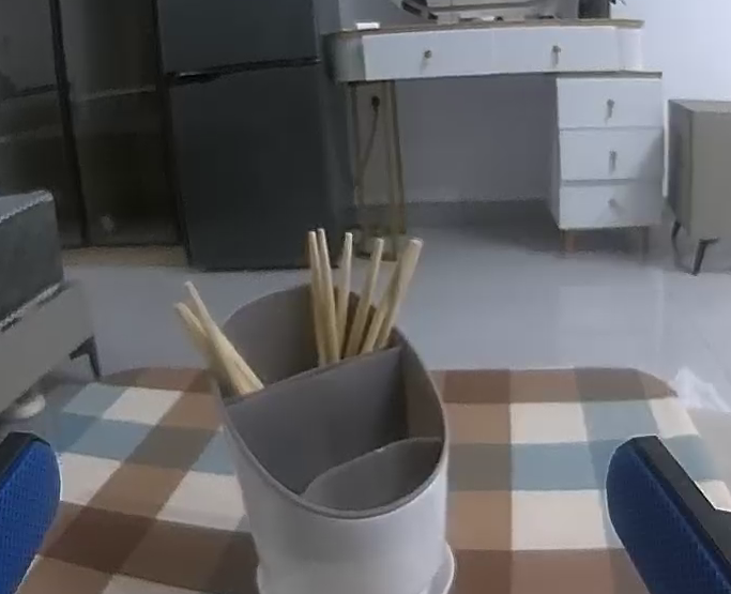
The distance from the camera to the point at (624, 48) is 1.75 metres.
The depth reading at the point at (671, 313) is 1.54 metres.
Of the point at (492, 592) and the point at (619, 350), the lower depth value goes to the point at (492, 592).
